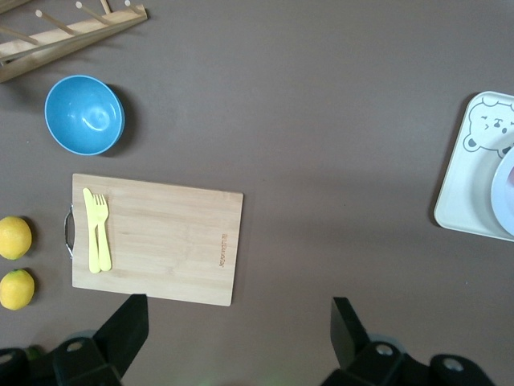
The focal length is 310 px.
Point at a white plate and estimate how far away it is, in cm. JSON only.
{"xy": [502, 186], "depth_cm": 60.4}
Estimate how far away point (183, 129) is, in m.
0.590
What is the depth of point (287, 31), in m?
0.557
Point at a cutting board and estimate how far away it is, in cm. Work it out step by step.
Location: (173, 235)
Edges: (75, 230), (236, 250)
Apparent span = √((236 - 75)² + (250 - 230)²) = 162 px
Actual span ≈ 32.5 cm
Distance = focal length · actual span / apparent span = 310 · 32.5 / 162 = 62.2 cm
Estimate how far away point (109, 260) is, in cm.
62.3
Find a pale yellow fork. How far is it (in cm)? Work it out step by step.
Location: (102, 209)
Edges: (100, 195), (106, 270)
Apparent span = √((106 - 100)² + (270 - 195)²) = 75 px
Actual span ≈ 15.4 cm
Distance = focal length · actual span / apparent span = 310 · 15.4 / 75 = 63.7 cm
